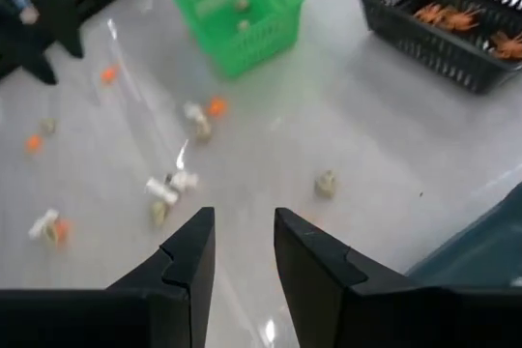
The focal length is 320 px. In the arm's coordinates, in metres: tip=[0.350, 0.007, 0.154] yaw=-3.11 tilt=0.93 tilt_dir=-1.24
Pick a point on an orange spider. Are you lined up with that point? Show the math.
Orange spider: pixel (511, 47)
Spot straight below the gripper: (311, 292)
Gap right in the picture ≈ 0.189 m
Gap up in the picture ≈ 0.180 m
Picture right, in the arm's axes = (cos(yaw), sin(yaw)) = (cos(-3.11), sin(-3.11)) = (-1.000, -0.032)
Picture up, in the arm's axes = (-sin(yaw), cos(yaw)) = (0.032, -1.000)
Move = gap right × picture right + gap up × picture up = 0.189 × (-1.000, -0.032) + 0.180 × (0.032, -1.000) = (-0.183, -0.186) m
Target = tip + move = (0.350, 0.007) + (-0.183, -0.186) = (0.167, -0.179) m
Length of the move = √((-0.183)² + (-0.186)²) = 0.261 m
Lined up (within 0.02 m)? 0.261 ≥ 0.02, so no
